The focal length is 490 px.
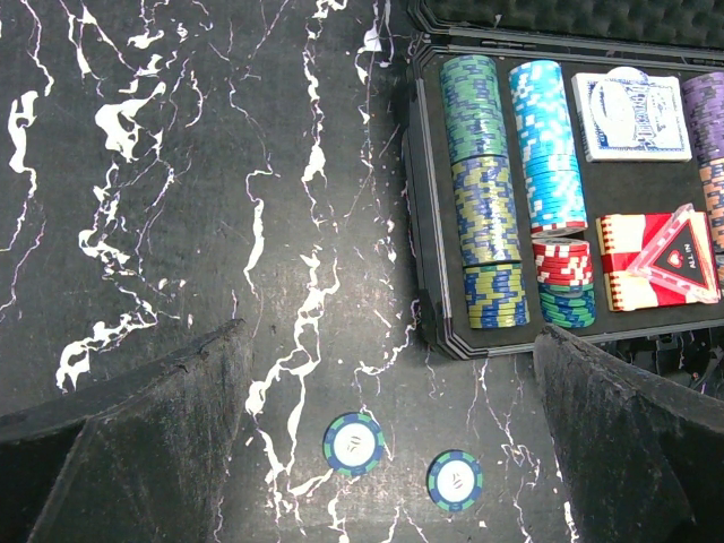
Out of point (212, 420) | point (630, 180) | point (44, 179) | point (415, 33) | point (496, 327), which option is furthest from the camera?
point (415, 33)

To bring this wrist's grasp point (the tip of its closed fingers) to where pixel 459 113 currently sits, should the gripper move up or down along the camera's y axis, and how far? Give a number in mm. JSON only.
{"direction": "up", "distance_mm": 119}

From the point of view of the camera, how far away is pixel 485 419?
1.125 ft

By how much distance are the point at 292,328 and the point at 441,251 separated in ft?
0.360

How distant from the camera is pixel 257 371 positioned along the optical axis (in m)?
0.317

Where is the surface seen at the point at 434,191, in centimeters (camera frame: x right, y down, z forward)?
(4.6, -5.0, 30.5)

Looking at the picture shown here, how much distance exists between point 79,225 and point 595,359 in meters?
0.306

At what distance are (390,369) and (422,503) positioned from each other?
9.2 centimetres

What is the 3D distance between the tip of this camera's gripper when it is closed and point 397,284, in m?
0.197

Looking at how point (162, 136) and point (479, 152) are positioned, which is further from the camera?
point (162, 136)

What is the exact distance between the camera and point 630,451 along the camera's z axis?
0.084 metres

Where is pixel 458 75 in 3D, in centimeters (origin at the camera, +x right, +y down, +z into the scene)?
(6.2, -12.6, 31.0)

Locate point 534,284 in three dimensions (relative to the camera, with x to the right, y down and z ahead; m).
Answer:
(0.112, 0.008, 0.309)

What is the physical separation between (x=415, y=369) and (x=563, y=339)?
22.3 centimetres

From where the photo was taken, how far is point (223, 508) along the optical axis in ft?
0.983

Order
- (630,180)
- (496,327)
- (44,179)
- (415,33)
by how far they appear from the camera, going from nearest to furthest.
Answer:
(496,327), (44,179), (630,180), (415,33)

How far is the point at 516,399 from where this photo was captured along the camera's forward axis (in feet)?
1.148

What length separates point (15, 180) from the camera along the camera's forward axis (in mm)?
305

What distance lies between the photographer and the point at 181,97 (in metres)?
0.333

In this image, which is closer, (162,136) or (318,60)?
(162,136)

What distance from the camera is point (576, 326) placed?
0.991 ft

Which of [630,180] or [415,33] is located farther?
[415,33]

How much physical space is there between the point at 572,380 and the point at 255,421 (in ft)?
0.788

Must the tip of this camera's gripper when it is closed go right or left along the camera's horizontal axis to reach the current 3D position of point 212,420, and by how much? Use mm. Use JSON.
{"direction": "left", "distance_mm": 45}

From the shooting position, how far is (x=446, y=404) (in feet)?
1.111

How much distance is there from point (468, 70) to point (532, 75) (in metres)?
0.047

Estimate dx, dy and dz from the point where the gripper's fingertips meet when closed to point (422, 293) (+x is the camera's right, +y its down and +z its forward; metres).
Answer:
(0.032, -0.004, 0.180)
